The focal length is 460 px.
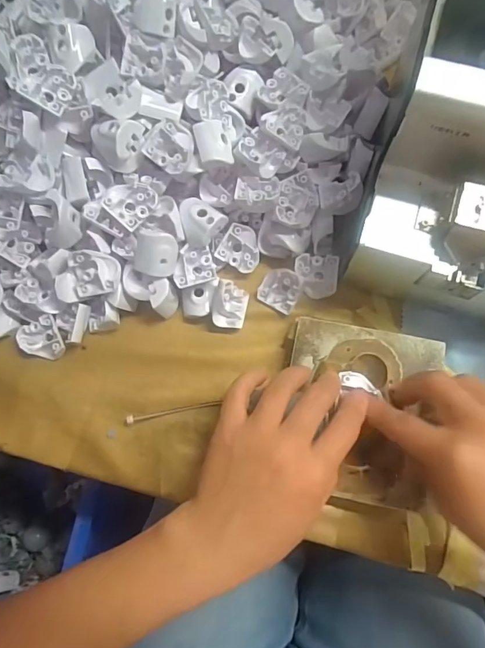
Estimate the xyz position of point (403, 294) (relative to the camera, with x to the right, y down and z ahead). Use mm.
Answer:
(120, -22, 340)

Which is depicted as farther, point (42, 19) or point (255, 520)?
point (42, 19)

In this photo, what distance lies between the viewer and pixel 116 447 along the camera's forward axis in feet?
1.083

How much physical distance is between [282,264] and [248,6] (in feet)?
0.644

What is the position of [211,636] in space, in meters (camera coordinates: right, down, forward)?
(-0.024, 0.243, 0.352)

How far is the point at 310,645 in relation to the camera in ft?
1.271

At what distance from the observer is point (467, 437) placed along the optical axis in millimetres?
232

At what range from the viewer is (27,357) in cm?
34.7

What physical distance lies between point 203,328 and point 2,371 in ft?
0.514

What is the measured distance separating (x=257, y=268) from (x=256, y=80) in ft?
0.459

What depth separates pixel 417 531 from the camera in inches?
12.22

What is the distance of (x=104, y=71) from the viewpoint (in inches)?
12.80

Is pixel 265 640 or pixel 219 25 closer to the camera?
pixel 219 25

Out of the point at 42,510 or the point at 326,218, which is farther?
the point at 42,510

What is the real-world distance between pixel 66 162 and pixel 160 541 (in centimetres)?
25.6

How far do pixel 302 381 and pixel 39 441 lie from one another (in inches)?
7.90

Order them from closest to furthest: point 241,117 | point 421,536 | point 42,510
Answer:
point 421,536, point 241,117, point 42,510

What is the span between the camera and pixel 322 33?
1.168 ft

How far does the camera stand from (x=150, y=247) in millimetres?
316

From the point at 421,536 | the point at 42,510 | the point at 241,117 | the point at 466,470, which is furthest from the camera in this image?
the point at 42,510

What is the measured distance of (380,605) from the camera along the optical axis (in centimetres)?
34.2

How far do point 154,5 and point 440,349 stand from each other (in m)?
0.305

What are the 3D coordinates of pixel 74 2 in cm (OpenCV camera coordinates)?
(-11.8, -22.6, 32.2)
